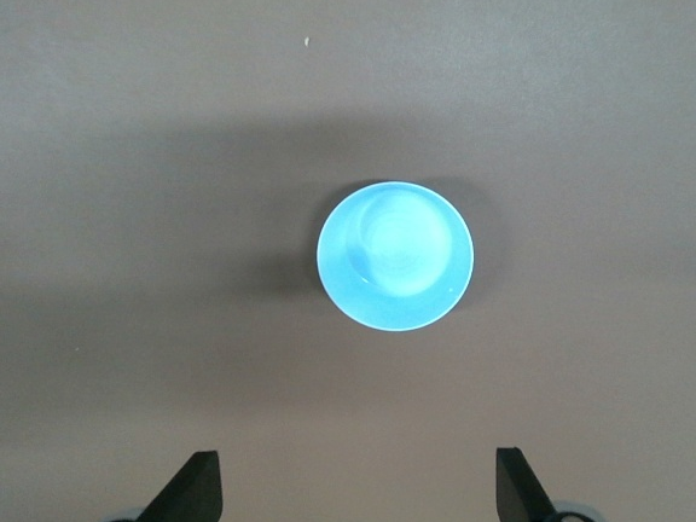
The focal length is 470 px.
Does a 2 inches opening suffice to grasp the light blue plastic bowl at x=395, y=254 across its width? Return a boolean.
False
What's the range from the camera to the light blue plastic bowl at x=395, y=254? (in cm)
About 39.1 centimetres.
